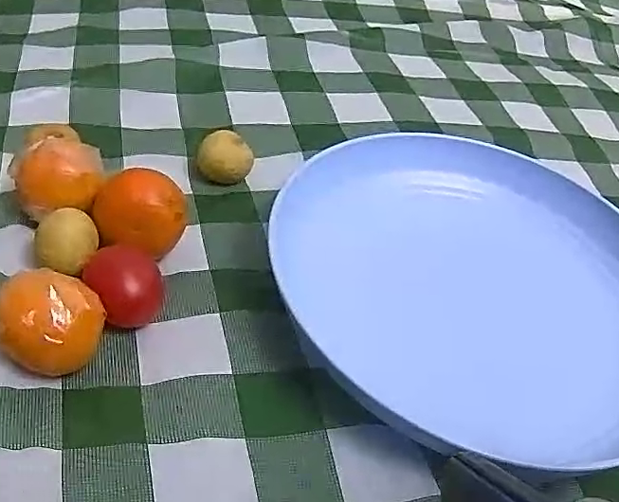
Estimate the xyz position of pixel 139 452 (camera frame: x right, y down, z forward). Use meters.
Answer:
(-0.054, 0.064, 0.214)

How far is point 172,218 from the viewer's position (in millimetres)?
270

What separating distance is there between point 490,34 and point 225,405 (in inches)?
15.67

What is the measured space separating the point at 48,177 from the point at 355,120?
18.3cm

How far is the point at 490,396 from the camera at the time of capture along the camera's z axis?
0.836ft

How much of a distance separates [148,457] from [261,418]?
0.135 feet

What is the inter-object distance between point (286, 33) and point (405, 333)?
0.273 meters

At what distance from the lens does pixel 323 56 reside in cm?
44.3

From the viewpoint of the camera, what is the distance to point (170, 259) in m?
0.284

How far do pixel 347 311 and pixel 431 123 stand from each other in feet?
0.566

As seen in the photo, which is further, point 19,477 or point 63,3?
point 63,3

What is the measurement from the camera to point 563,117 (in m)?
0.447

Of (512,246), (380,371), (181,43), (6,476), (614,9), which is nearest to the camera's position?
(6,476)

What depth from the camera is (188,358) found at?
0.247 metres

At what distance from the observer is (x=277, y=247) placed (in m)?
0.270

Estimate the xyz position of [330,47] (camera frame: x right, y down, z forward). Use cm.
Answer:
(1.6, -13.3, 45.1)

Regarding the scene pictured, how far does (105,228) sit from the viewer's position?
0.882 ft

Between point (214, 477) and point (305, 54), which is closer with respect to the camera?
point (214, 477)

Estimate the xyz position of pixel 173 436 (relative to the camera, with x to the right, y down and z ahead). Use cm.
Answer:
(-4.4, 6.0, 22.1)

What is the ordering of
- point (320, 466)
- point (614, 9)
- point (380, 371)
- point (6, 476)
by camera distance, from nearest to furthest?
point (6, 476) < point (320, 466) < point (380, 371) < point (614, 9)

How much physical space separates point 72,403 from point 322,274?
0.111 metres

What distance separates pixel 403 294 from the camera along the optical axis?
11.31 inches

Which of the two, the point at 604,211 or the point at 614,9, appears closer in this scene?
the point at 604,211
